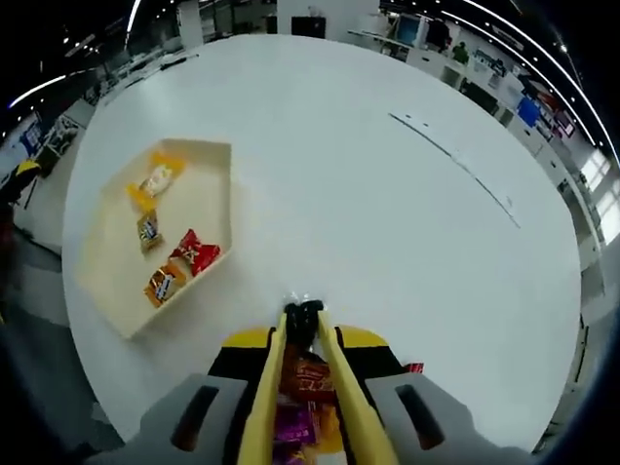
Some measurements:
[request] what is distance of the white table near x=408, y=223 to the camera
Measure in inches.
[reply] 7.3in
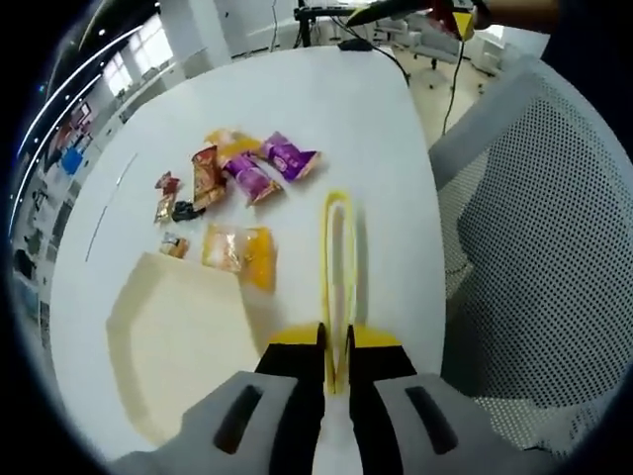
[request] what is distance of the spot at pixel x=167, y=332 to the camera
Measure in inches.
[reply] 5.2in
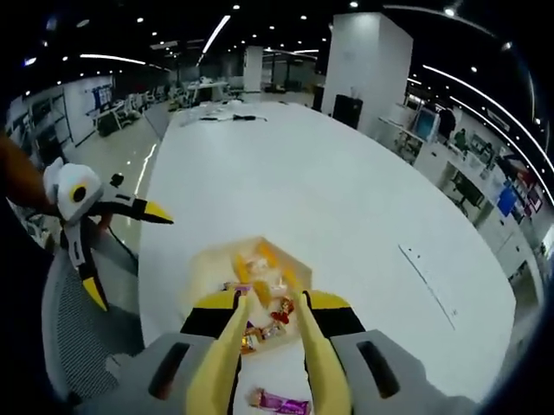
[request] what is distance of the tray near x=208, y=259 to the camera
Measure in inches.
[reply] 12.1in
